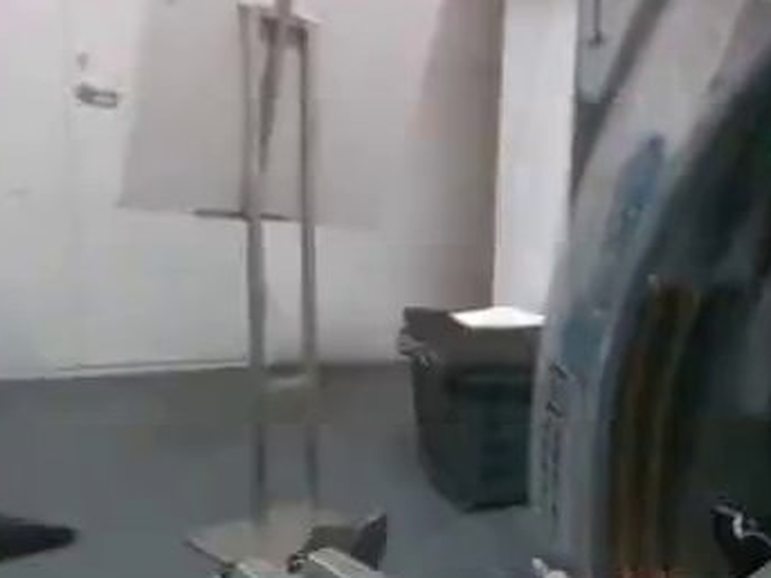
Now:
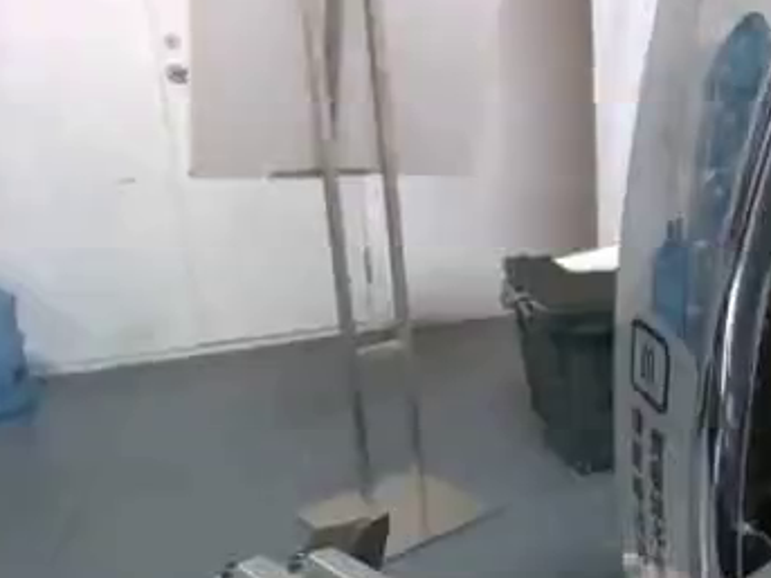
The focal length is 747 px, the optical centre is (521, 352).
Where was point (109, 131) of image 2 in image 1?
[5, 142]
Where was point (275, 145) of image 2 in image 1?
[204, 186]
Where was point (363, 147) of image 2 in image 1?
[286, 197]
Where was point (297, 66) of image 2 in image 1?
[233, 118]
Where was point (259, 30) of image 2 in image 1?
[201, 82]
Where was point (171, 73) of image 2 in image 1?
[81, 92]
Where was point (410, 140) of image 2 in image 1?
[330, 195]
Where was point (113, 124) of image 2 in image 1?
[10, 136]
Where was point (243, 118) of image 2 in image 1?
[177, 159]
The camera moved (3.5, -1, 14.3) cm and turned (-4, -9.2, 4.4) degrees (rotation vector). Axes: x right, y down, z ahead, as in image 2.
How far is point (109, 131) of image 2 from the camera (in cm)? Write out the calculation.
In image 1: (5, 142)
Lens distortion: too large to triangulate
Estimated depth ≈ 247.8 cm
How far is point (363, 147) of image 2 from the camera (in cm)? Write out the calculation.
In image 1: (286, 197)
Lens distortion: small
Corrected for the turn = (286, 197) rotated by (4, 9.2, -4.4) degrees = (397, 162)
Parallax in x = 397 - 363 = 34 px
Pixels from centre = 397 - 521 = -124 px
Depth = (focal length × move right - pixels from centre × move ahead) / parallax = (747 × 3.5 - (-124) × 14.3) / 34 = (2614.5 - (-1773.2)) / 34 = 4387.7 / 34 = 129.0 cm
